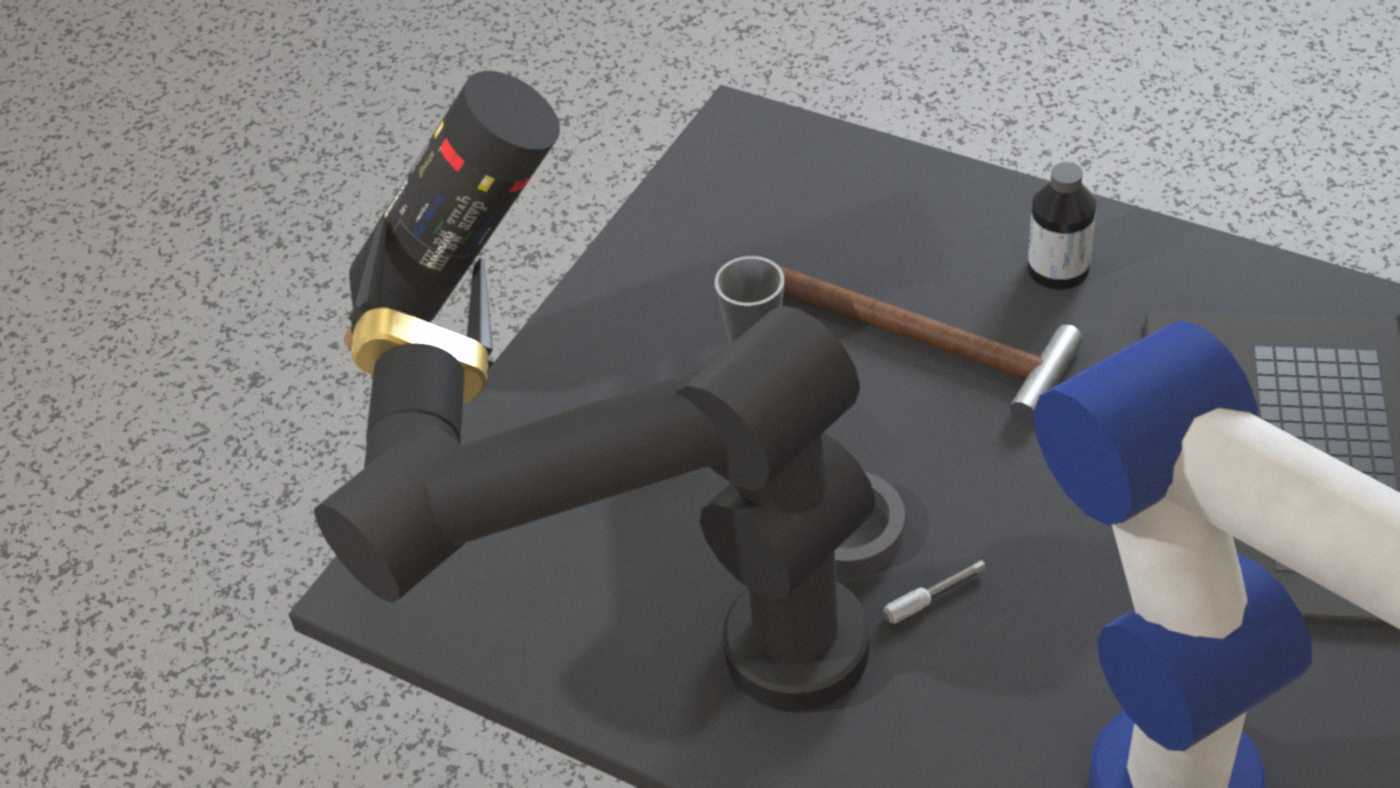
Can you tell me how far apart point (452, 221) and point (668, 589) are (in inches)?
14.81

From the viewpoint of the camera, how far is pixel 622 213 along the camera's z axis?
201.9 cm

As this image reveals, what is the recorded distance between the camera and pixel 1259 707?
156.1 cm

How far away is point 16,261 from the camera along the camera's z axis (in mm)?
3090

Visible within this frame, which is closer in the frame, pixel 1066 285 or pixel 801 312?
pixel 801 312

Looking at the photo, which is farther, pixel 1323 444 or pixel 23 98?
pixel 23 98

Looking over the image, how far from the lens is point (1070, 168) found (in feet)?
5.983

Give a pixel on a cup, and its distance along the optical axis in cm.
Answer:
(748, 292), 185.0 cm

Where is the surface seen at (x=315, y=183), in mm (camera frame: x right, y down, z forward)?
(-638, -349, 3162)

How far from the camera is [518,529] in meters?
1.745

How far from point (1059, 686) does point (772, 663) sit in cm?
24.0

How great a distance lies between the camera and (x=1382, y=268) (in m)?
2.847

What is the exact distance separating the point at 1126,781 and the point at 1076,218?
58.2 centimetres

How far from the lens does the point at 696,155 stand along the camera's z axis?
207.2cm

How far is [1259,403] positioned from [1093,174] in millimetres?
1324

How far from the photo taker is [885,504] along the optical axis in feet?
5.608

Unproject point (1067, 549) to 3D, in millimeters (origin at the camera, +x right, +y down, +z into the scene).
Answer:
(325, 137, 1683)

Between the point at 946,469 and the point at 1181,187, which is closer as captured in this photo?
the point at 946,469
